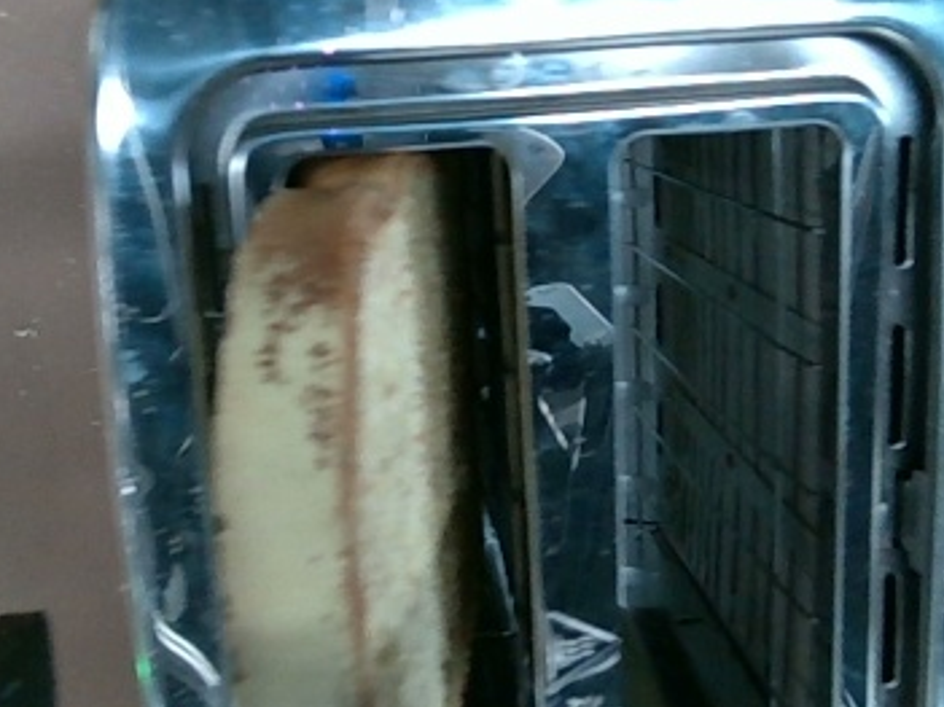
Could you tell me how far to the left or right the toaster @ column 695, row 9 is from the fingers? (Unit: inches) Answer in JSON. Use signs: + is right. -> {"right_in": 2.1}
